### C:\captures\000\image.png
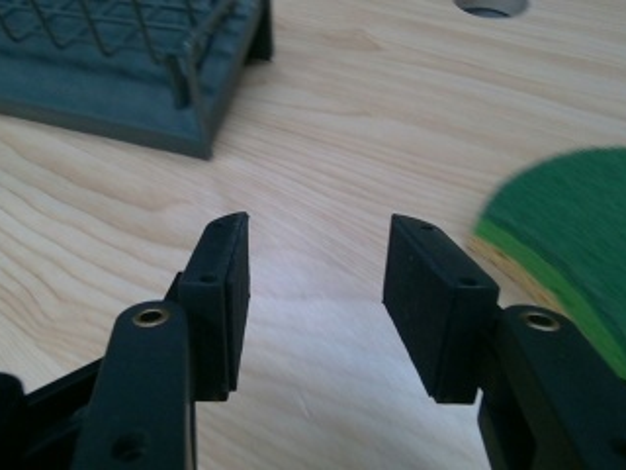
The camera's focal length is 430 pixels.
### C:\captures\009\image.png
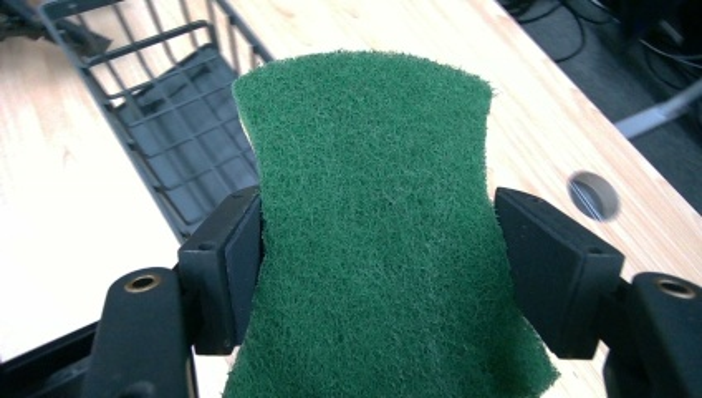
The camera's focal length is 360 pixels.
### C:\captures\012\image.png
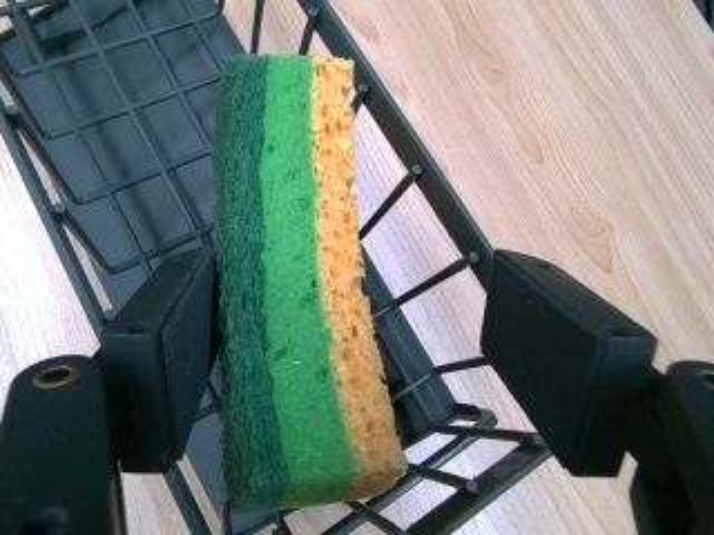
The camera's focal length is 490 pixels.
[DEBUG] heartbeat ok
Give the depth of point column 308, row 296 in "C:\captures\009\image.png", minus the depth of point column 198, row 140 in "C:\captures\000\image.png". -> -12.3 cm
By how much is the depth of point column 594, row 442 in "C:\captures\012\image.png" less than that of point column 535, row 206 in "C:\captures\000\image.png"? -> 8.5 cm
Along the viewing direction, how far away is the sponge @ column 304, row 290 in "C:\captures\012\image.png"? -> 9.3 cm
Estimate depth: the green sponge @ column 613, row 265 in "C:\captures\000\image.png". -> 14.6 cm
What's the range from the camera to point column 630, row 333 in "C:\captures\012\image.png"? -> 7.2 cm
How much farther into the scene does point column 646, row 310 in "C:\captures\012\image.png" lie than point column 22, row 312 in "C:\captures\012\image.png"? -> 8.8 cm
